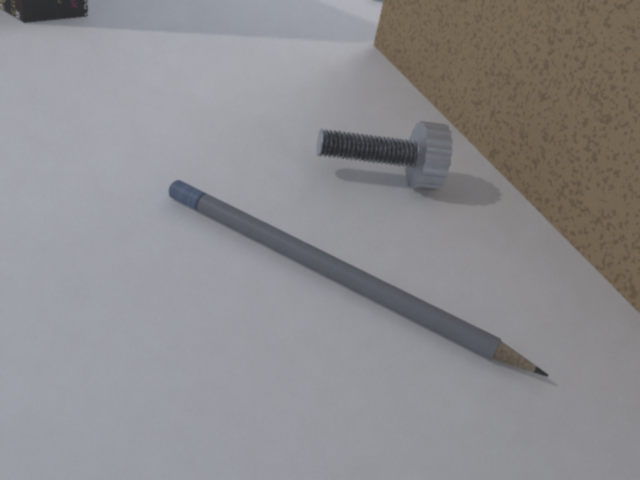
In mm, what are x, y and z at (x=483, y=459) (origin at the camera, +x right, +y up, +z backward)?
(42, -56, -163)

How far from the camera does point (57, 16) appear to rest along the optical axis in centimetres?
36.8

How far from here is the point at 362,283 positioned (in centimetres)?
20.5

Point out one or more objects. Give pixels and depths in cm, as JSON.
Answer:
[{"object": "bolt", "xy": [413, 153], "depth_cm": 26.7}]

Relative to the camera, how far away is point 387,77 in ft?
1.285

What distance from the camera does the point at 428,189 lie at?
0.901 ft

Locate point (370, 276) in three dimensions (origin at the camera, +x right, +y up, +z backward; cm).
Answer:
(1.6, -1.2, -20.6)

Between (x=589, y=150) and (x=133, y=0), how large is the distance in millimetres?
317

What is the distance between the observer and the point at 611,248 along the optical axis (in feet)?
0.794

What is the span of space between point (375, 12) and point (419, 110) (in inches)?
7.78

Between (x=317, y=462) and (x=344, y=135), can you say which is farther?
(x=344, y=135)

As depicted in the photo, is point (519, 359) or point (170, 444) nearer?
point (170, 444)

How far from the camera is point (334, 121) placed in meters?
0.322

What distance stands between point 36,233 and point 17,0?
0.688ft

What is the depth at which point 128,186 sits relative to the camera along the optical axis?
0.238 metres

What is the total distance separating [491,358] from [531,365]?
1.2 centimetres

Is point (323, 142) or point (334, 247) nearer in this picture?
point (334, 247)

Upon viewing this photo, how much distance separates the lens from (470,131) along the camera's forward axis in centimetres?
33.1
